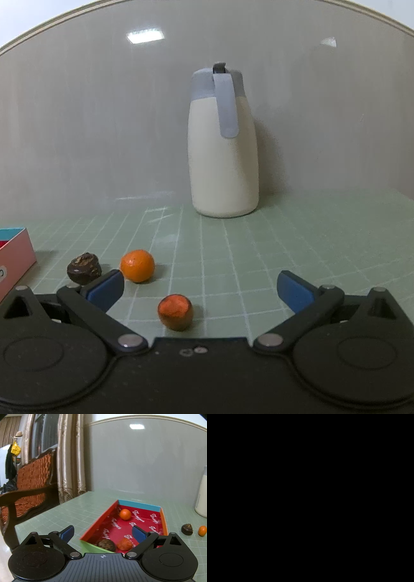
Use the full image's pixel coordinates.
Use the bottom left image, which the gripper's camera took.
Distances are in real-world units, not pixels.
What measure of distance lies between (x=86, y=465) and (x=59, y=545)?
2.311 feet

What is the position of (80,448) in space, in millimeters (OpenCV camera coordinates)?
(-155, -379, 579)

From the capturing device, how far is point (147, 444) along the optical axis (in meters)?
0.441

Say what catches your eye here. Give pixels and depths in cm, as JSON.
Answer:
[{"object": "red box", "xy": [163, 517], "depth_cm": 23.4}, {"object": "round orange", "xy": [125, 514], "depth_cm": 30.9}, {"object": "reddish-orange fruit", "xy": [125, 544], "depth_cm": 19.9}, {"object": "green grid mat", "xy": [72, 509], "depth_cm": 40.2}, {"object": "dark brown fruit", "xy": [106, 544], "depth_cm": 19.0}]

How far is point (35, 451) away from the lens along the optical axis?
1280 mm

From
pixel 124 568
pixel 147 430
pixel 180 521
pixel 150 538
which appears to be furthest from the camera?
pixel 147 430

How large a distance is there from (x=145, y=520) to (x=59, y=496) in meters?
0.596

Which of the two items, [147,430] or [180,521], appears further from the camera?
[147,430]

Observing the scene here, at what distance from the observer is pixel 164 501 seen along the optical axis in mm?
487

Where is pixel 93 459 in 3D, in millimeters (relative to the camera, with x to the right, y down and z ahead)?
(-70, -313, 647)

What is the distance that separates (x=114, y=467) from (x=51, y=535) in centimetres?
58.7

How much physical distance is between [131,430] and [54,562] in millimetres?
664

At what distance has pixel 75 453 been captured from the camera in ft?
1.987

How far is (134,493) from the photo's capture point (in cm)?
58.0

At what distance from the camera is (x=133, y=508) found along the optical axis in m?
0.339

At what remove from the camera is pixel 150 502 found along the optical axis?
47.7cm

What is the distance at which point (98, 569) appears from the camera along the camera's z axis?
0.153 feet

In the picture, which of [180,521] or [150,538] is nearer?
[150,538]
